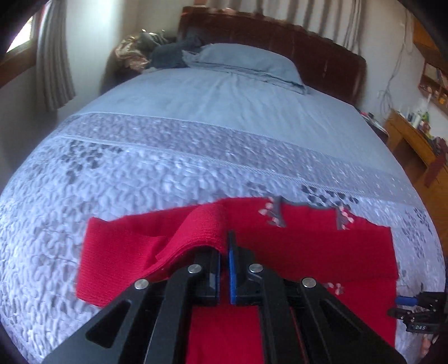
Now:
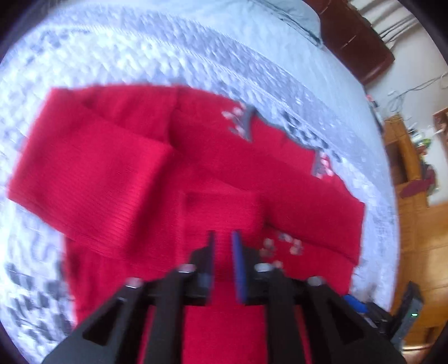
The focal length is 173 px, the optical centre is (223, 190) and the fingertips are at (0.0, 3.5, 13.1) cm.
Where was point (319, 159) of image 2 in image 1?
[340, 213]
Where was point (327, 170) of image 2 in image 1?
[348, 219]
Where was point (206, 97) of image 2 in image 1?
[243, 202]
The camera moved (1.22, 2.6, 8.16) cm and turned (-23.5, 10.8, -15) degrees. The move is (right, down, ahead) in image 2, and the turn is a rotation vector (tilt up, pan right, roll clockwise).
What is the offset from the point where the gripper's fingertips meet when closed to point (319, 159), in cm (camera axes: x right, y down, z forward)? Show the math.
Match in image 1: (340, 213)
Lens distortion: too large to triangulate
Estimated depth ≈ 27.6 cm
Right of the camera ≈ 17.5 cm
Down from the camera ≈ -5.6 cm
Offset = (right, down, depth) − fingertips = (17.5, -5.6, 27.6) − (0.0, 3.5, 13.1) = (17.5, -9.1, 14.5) cm
Would the fingertips close on that exact spot? no
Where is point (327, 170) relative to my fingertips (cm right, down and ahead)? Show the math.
Match in image 1: (348, 219)
Lens distortion: too large to triangulate
Estimated depth ≈ 27.4 cm
Right of the camera ≈ 19.0 cm
Down from the camera ≈ -3.7 cm
Offset = (right, down, depth) − fingertips = (19.0, -3.7, 27.4) − (0.0, 3.5, 13.1) = (19.0, -7.2, 14.3) cm
Would the fingertips close on that exact spot? no
